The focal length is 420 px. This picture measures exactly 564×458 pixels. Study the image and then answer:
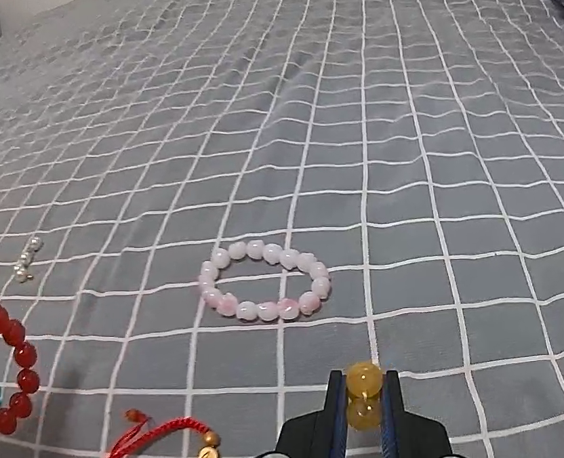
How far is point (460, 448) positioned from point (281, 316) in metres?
0.115

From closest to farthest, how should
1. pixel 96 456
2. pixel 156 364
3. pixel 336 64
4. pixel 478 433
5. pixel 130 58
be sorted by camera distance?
pixel 478 433 → pixel 96 456 → pixel 156 364 → pixel 336 64 → pixel 130 58

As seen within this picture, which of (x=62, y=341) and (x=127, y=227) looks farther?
(x=127, y=227)

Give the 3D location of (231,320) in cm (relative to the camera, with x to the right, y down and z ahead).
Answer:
(-2.9, 5.1, 23.2)

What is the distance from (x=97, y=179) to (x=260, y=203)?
0.610 feet

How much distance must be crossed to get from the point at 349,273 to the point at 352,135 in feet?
0.532

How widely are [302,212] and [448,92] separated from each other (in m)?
0.232

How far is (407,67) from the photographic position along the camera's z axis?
45.3 centimetres

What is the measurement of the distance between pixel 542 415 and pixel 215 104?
1.372 ft

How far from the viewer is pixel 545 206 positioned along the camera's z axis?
10.05 inches

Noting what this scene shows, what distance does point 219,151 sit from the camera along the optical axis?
1.215ft

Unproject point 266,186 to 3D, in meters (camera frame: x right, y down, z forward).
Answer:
(-0.012, -0.032, 0.318)

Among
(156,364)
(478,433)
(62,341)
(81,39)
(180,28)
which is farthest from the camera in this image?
(81,39)

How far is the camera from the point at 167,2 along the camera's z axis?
78.0 cm

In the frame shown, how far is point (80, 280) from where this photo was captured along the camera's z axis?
28.2 centimetres

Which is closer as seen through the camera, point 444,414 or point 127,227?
point 444,414

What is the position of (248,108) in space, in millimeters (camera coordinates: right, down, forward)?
(-38, -125, 424)

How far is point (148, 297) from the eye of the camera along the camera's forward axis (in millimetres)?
258

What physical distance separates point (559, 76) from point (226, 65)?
0.425 meters

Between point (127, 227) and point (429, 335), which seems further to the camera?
point (127, 227)

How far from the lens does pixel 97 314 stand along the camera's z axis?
0.836ft

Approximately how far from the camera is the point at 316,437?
3.16 inches

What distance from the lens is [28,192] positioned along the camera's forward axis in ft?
1.307
